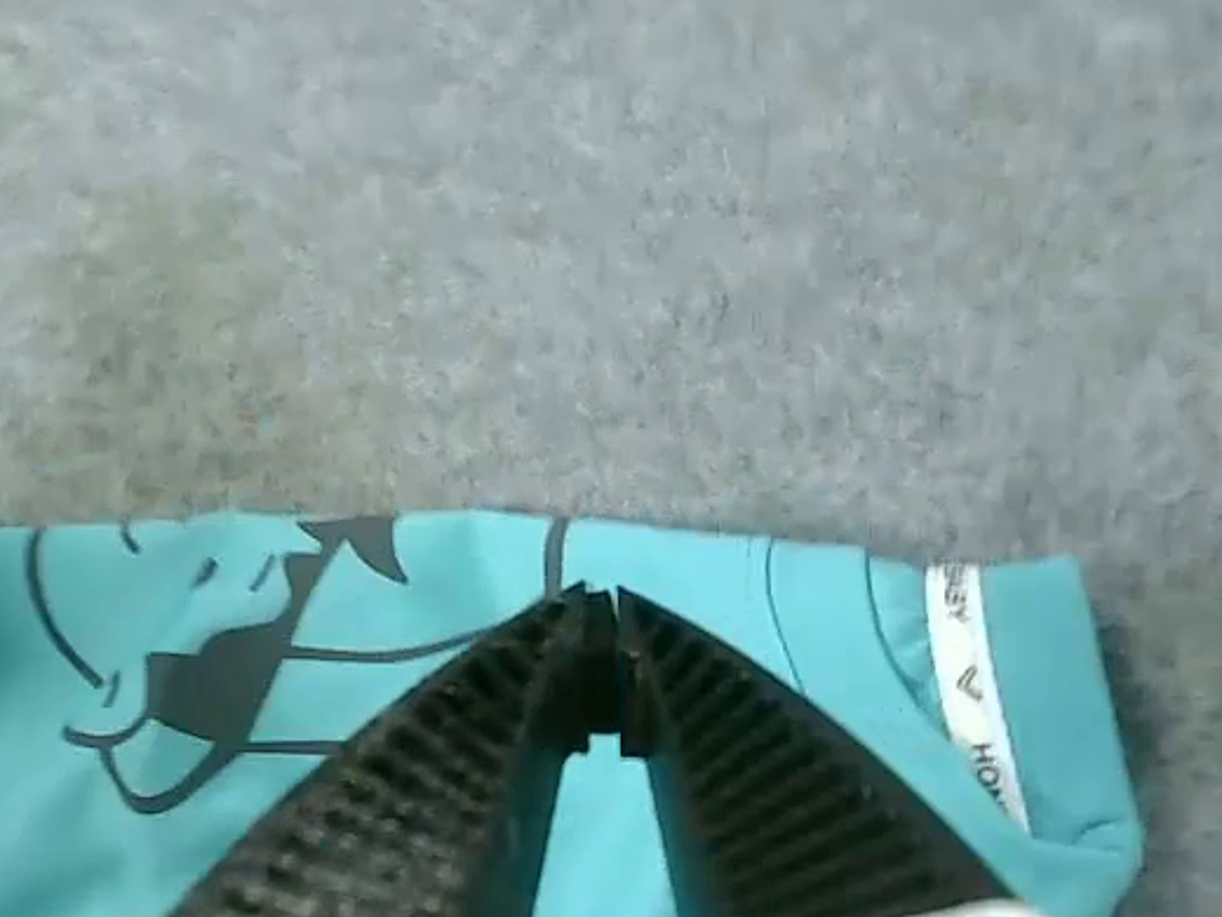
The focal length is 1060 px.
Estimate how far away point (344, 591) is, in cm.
25.2
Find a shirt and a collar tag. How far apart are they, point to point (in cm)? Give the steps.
Shirt: at (849, 652), depth ≈ 21.4 cm
Collar tag: at (971, 680), depth ≈ 20.8 cm
Offset in the image plane ≈ 2.3 cm
Depth offset = 21.4 - 20.8 = 0.6 cm
Distance = √(offset in the image plane² + depth offset²) = √(2.3² + 0.6²) = 2.4 cm
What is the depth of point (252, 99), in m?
0.309
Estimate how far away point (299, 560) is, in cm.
25.8
